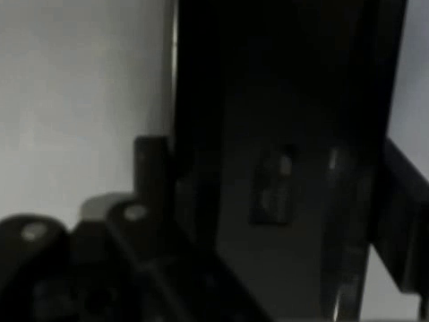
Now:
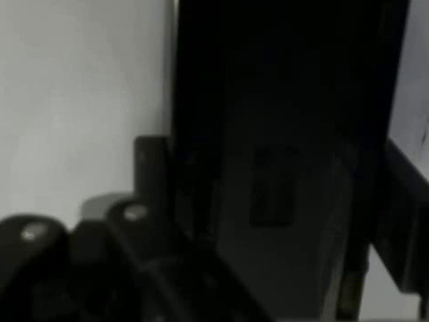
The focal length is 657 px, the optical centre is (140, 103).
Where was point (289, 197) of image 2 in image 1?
moved
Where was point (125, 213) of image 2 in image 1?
on the gripper
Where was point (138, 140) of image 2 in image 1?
on the gripper
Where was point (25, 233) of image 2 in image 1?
on the gripper
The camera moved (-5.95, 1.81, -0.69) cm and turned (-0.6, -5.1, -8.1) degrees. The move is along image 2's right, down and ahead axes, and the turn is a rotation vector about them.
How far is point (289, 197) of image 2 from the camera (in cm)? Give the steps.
In image 1: it moved, so can't triangulate
Depth by eye ≈ 14.9 cm
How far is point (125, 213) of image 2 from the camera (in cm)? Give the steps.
In image 1: it moves with the camera, so can't triangulate
Depth by eye ≈ 12.4 cm
